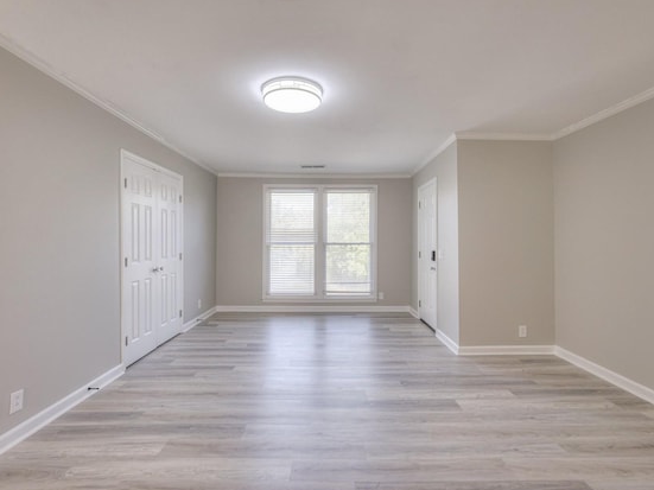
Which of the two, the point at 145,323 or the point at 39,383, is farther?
the point at 145,323

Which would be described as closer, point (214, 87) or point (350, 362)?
point (214, 87)

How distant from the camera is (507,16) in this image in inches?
71.7

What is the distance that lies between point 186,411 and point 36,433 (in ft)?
3.04

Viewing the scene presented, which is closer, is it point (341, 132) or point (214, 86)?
point (214, 86)

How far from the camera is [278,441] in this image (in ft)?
7.14

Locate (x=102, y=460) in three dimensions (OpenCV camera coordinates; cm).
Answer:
(-132, 127, 200)

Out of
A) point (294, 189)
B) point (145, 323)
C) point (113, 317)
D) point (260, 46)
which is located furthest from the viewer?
point (294, 189)

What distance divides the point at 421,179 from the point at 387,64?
10.9 ft

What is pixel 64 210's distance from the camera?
2.60 metres

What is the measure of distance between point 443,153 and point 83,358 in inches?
171

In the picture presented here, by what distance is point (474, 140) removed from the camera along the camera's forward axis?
3835 mm

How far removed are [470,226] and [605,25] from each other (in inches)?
86.3

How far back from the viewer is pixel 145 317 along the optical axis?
12.5 ft

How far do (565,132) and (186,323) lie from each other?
17.4 feet

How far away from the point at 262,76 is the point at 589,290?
11.8 ft

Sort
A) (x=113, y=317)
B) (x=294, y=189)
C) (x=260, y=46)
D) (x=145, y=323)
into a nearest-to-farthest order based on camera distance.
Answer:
1. (x=260, y=46)
2. (x=113, y=317)
3. (x=145, y=323)
4. (x=294, y=189)

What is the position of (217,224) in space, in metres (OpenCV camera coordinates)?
(-1.97, -0.36, 6.16)

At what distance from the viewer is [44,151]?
2420 mm

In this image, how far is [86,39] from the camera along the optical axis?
2.08 metres

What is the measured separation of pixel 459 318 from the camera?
383 centimetres

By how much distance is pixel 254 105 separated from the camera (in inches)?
120

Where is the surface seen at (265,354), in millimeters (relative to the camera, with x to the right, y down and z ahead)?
(-701, 1242, 3862)
